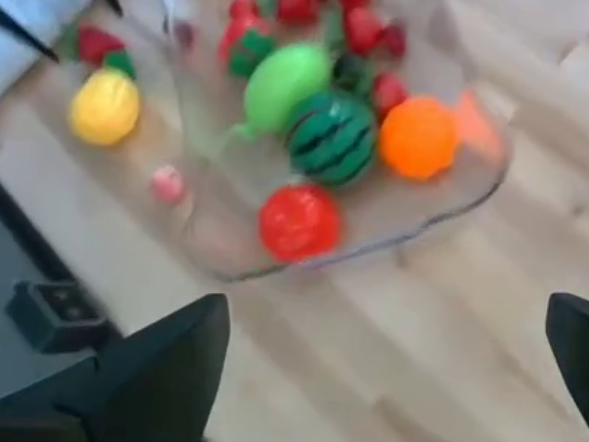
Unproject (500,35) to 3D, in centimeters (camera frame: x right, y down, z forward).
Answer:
(15.1, -13.6, 33.0)

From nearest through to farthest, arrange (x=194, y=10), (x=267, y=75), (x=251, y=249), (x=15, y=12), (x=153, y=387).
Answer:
1. (x=153, y=387)
2. (x=267, y=75)
3. (x=251, y=249)
4. (x=194, y=10)
5. (x=15, y=12)

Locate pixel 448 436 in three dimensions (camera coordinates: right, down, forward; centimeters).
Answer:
(9.7, 13.7, 28.4)

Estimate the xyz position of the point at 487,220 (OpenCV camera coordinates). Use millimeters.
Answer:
(130, -1, 305)

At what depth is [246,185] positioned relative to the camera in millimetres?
370

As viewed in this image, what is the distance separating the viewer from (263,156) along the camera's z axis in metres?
0.370

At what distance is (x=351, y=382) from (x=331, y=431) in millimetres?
35

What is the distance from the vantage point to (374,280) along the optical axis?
32.1 centimetres

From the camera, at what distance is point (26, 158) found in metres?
0.446

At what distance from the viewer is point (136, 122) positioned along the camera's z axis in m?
0.417

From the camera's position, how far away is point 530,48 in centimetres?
32.0

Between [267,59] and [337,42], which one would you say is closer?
[267,59]

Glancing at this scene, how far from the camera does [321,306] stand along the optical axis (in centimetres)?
33.0

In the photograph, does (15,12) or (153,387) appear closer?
(153,387)

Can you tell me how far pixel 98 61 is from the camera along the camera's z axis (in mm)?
427

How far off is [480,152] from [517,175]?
0.099ft

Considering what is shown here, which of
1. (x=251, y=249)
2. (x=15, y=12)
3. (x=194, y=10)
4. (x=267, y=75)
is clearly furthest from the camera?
(x=15, y=12)

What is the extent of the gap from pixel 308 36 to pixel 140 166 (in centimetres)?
17.2

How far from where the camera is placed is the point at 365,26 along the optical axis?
33.7cm

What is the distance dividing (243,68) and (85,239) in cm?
18.9

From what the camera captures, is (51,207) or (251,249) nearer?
(251,249)

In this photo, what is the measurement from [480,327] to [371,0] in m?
0.260

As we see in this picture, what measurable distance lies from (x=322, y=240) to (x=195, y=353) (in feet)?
0.697
